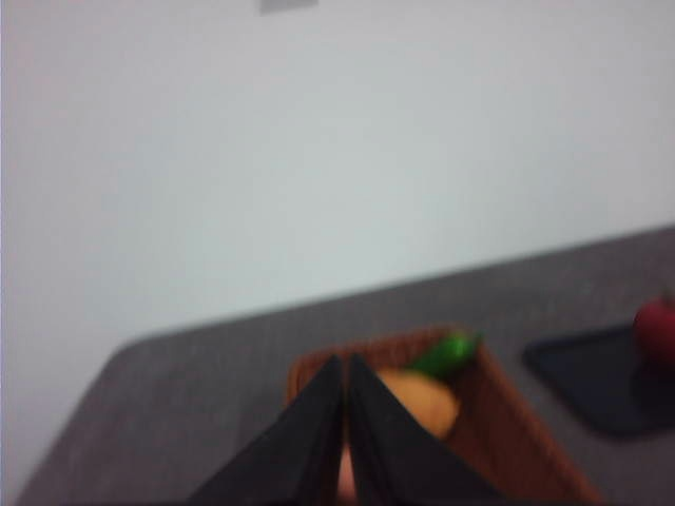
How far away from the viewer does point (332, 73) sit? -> Around 70.2 cm.
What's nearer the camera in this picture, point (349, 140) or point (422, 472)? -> Point (422, 472).
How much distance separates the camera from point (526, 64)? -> Around 74.2 cm.
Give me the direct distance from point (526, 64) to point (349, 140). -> Around 29.8 cm.
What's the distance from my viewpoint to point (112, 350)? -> Around 76.9 cm.
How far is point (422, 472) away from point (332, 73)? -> Around 69.7 cm.
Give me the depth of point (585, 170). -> Around 80.9 cm.
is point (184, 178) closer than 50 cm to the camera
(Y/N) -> N.
